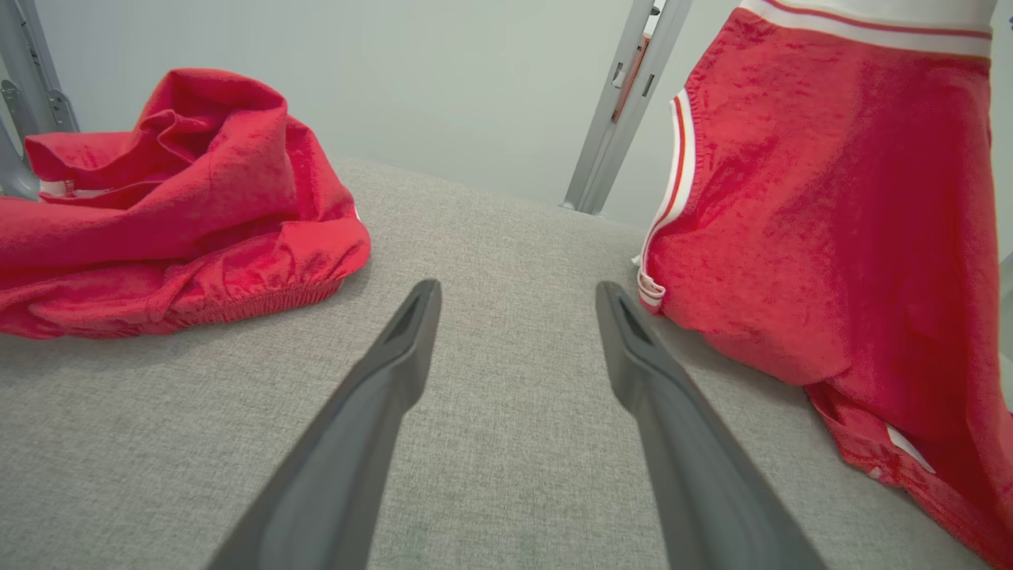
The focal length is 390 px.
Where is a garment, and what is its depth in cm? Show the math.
Location: (191, 228)
Edge pixels: (149, 101), (192, 325)
Span in pixels = √((192 − 149)² + (325 − 101)²) = 228 px
Actual span ≈ 11.3 cm
Distance from the camera = focal length × actual span ÷ span in pixels = 390 × 11.3 ÷ 228 = 19.3 cm
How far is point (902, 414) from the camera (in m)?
0.233
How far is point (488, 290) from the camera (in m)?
0.285
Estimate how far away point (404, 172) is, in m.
0.432
